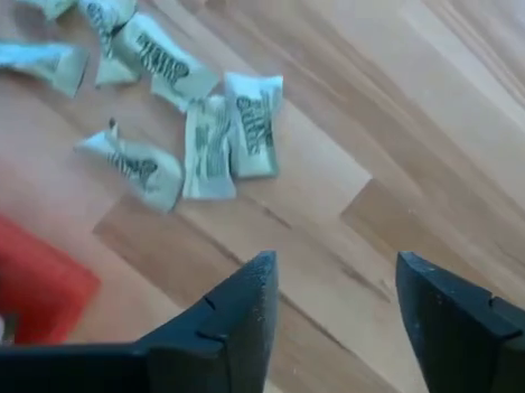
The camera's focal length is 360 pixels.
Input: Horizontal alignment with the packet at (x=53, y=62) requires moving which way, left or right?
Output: left
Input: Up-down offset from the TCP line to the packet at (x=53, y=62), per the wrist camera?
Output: 5.9 cm up
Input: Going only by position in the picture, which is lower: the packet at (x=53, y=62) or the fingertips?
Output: the fingertips
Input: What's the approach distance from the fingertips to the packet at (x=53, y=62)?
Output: 11.5 cm
